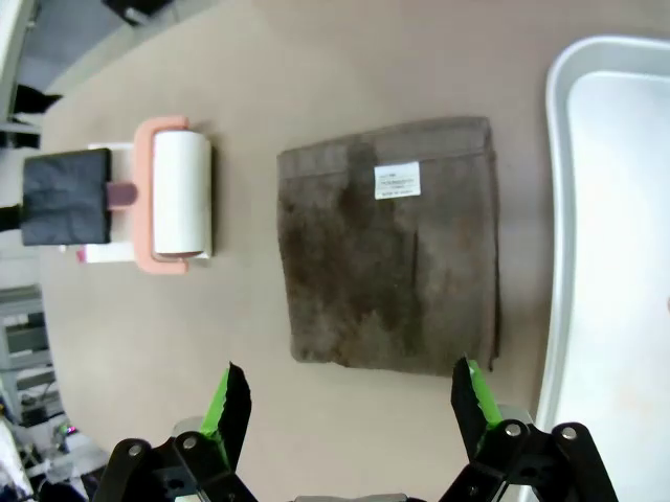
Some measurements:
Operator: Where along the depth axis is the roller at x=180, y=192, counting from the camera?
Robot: Somewhere near 29.1 cm.
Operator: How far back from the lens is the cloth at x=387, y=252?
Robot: 25.4 cm.
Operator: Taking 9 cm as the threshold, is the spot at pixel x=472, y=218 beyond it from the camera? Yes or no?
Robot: Yes.
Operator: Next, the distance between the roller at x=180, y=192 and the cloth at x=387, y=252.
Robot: Roughly 17.2 cm.
